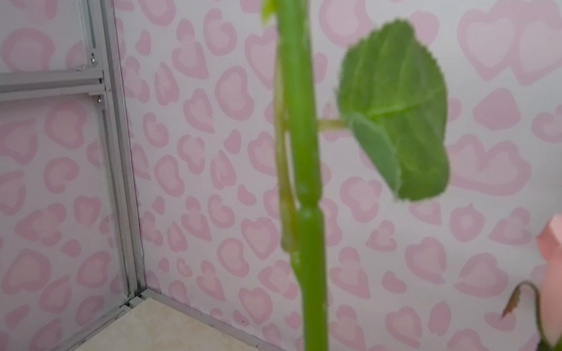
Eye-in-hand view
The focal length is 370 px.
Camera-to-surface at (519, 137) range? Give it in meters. 0.393
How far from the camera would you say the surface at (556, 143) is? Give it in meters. 0.376
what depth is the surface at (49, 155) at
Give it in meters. 0.629
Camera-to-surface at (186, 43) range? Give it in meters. 0.592
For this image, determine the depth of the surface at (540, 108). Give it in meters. 0.378
